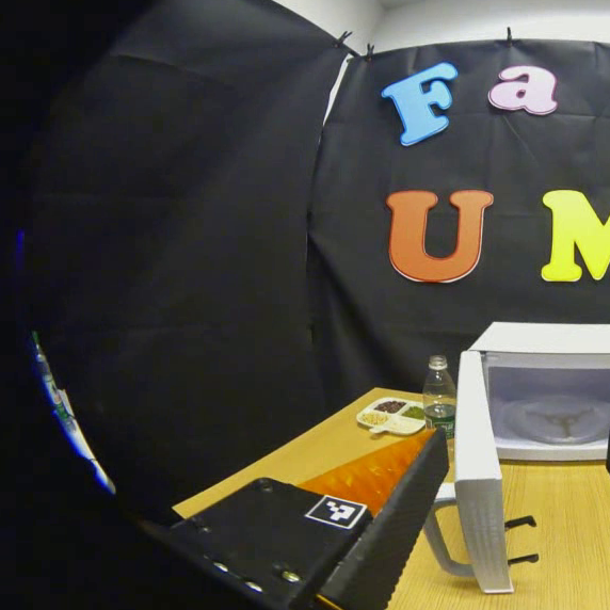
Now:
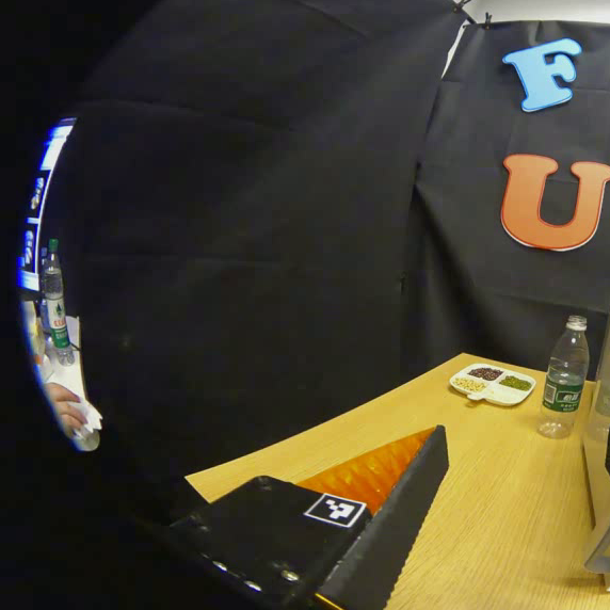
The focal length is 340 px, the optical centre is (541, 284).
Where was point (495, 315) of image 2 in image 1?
[397, 349]
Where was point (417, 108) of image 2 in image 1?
[302, 157]
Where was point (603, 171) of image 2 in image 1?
[480, 197]
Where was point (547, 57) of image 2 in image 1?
[424, 85]
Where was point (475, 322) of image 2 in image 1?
[382, 357]
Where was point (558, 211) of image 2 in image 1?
[441, 244]
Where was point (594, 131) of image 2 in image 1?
[471, 157]
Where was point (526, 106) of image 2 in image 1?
[404, 140]
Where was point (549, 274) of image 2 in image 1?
[440, 306]
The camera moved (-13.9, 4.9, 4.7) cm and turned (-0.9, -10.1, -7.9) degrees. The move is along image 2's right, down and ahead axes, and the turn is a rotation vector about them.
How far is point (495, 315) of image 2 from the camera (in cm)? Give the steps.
Same point in image 1: (397, 349)
Lens distortion: too large to triangulate
Estimated depth ≈ 87.5 cm
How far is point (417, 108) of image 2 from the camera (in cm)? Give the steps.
Same point in image 1: (302, 157)
Lens distortion: too large to triangulate
Estimated depth ≈ 77.7 cm
